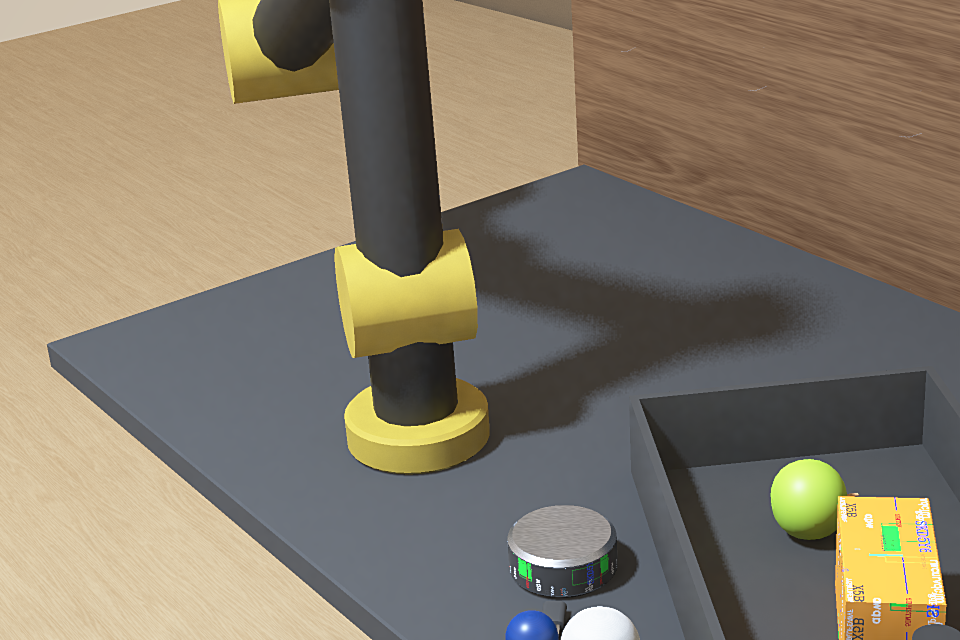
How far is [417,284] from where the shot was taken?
4.629 feet

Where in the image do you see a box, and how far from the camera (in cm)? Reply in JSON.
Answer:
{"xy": [886, 568], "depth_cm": 115.4}

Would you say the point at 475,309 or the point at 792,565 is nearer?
the point at 792,565

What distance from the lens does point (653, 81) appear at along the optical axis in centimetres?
195.7

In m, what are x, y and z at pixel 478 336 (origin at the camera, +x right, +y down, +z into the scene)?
(-0.002, 0.017, 1.701)

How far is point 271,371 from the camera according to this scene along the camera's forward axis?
65.42 inches

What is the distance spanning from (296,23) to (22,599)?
139.2 centimetres

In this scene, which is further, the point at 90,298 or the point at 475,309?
the point at 90,298

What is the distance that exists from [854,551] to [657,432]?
28.0cm

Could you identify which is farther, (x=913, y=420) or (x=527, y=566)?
(x=913, y=420)

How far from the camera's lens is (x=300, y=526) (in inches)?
55.25

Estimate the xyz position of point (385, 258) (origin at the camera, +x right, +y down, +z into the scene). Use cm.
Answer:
(-7.9, -5.1, 140.6)

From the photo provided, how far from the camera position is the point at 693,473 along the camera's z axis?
1432 millimetres

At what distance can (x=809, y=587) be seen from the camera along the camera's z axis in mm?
1274

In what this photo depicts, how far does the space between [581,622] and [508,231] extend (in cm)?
83.3

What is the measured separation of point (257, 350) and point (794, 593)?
26.00 inches

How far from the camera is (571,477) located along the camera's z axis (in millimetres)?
1445

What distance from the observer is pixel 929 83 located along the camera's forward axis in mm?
1620
